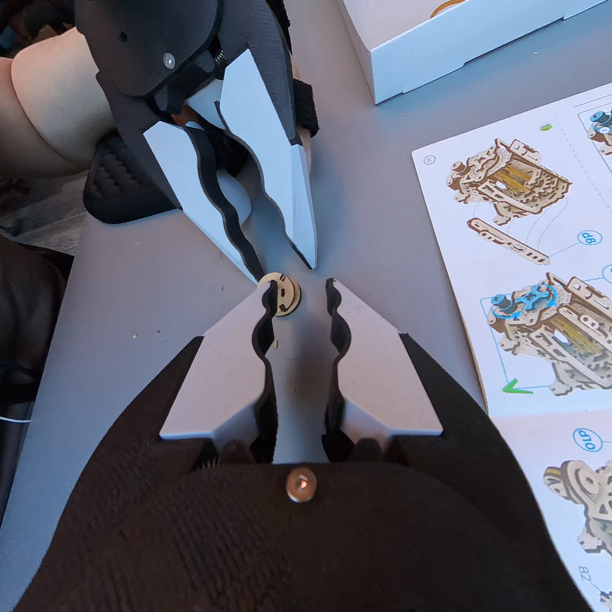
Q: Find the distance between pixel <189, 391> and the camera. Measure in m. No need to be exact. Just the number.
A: 0.07
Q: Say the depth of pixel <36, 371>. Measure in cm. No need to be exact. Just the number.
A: 23
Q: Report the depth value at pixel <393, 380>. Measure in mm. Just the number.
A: 77
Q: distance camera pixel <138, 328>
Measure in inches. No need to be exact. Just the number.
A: 8
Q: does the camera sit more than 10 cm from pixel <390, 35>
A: yes
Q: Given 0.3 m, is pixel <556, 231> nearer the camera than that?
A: yes
